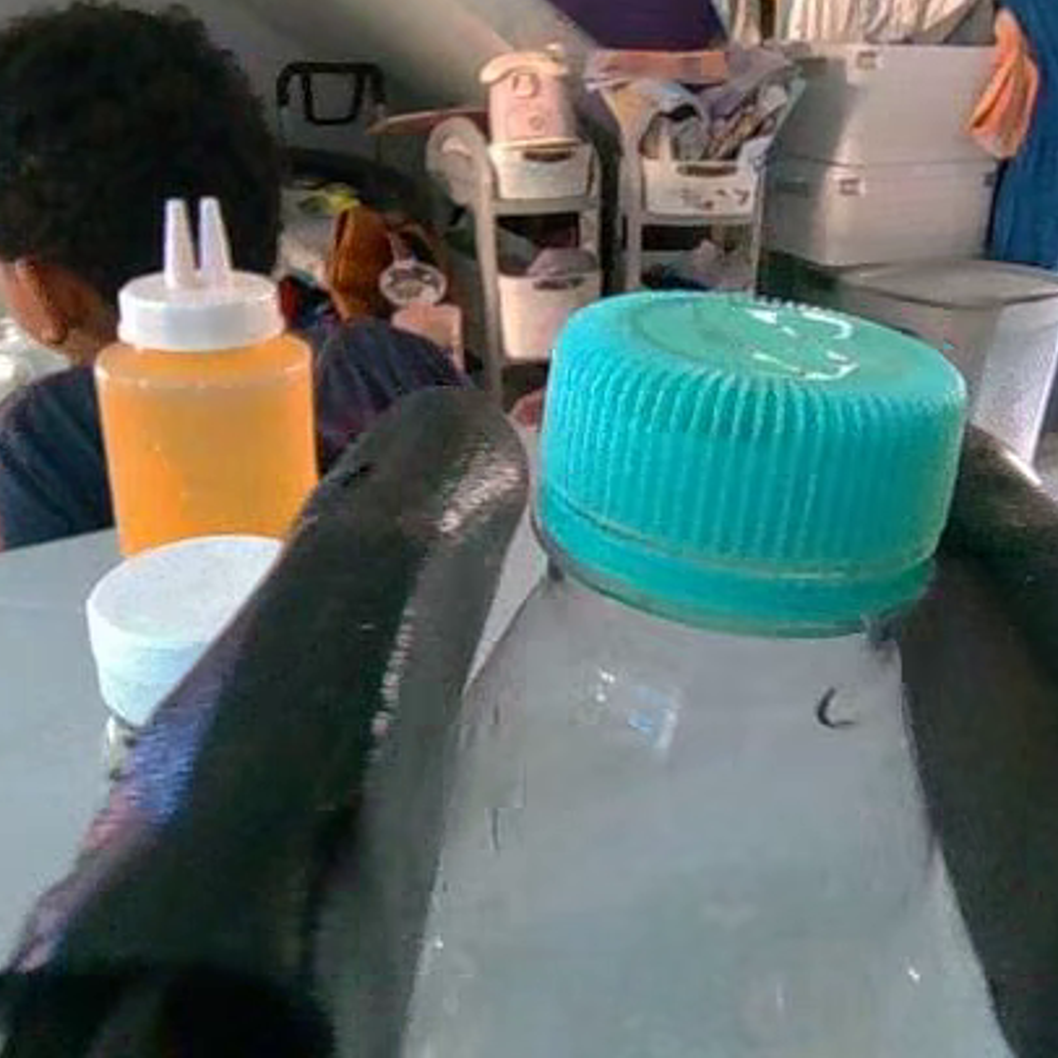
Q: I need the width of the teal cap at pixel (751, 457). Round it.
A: 0.03 metres.
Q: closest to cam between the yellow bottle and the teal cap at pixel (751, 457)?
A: The teal cap.
